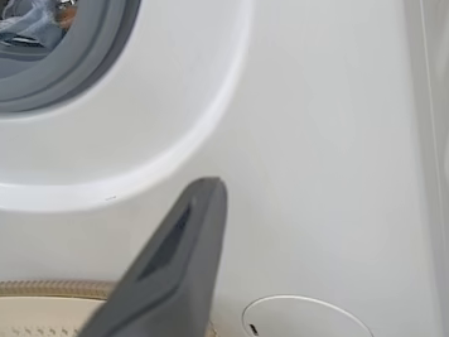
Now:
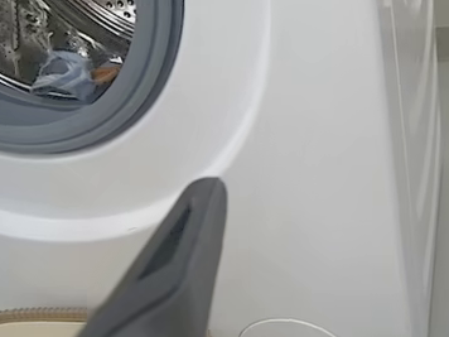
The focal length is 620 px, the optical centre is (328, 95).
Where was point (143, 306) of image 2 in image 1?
on the gripper
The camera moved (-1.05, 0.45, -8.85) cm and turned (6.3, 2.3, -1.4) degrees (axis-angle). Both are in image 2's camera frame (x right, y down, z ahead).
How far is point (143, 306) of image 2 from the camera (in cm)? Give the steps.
Match in image 1: it moves with the camera, so can't triangulate
Estimated depth: about 7.4 cm
